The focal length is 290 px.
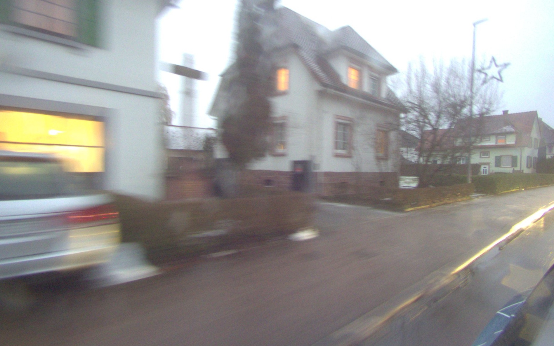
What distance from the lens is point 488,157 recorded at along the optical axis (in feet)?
147

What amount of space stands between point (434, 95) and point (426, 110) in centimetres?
85

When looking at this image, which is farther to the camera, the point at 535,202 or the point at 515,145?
the point at 515,145

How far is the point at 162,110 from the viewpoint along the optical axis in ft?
26.8

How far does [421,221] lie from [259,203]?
4.97 metres

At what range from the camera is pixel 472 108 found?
44.5 ft

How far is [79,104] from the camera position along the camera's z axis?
6.78 m

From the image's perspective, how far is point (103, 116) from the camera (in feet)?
23.4

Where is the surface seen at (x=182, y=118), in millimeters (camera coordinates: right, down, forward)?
(-2341, -1301, 7139)

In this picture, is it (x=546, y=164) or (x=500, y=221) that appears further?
(x=546, y=164)

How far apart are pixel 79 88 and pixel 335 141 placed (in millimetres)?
12161

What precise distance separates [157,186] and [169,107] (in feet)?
7.08

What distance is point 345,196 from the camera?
11.3 m

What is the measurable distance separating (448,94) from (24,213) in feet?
46.8

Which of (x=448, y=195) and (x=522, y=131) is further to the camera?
(x=522, y=131)

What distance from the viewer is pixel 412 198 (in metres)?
10.0

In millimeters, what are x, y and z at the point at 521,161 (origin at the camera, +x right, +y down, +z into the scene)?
(34866, -1555, 41683)

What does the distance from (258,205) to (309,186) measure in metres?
7.49

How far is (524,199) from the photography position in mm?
14362

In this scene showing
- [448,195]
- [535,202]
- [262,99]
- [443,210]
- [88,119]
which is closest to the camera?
[262,99]

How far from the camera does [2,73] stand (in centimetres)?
590

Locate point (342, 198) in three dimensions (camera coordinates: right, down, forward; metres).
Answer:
(2.53, 0.94, 11.35)

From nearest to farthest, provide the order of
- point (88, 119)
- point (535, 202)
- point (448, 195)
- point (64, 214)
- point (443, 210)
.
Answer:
1. point (64, 214)
2. point (88, 119)
3. point (443, 210)
4. point (448, 195)
5. point (535, 202)
